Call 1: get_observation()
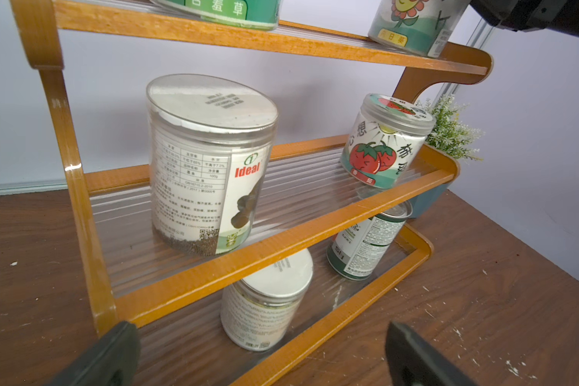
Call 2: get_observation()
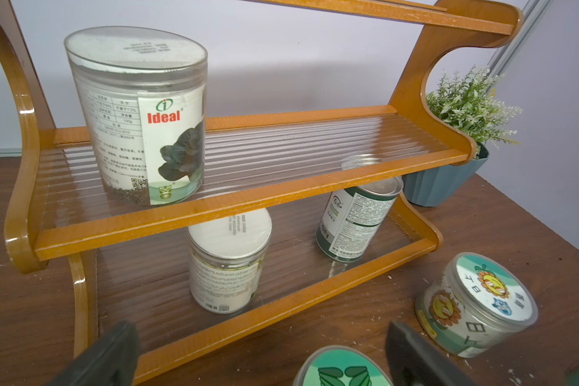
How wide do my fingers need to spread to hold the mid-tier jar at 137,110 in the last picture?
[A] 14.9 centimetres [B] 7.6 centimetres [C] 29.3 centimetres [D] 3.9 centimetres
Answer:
[B]
